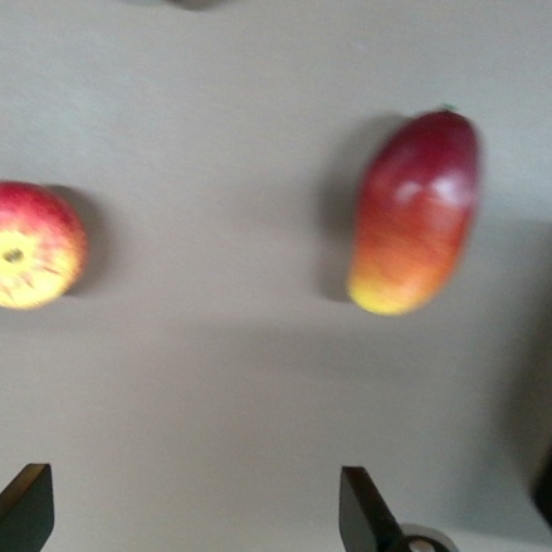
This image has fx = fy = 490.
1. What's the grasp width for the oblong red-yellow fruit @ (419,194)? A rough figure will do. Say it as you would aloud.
Seven centimetres
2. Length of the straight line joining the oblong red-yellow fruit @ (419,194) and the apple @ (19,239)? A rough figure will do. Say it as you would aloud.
Twenty-two centimetres
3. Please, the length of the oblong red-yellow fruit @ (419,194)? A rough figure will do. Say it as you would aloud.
Twelve centimetres
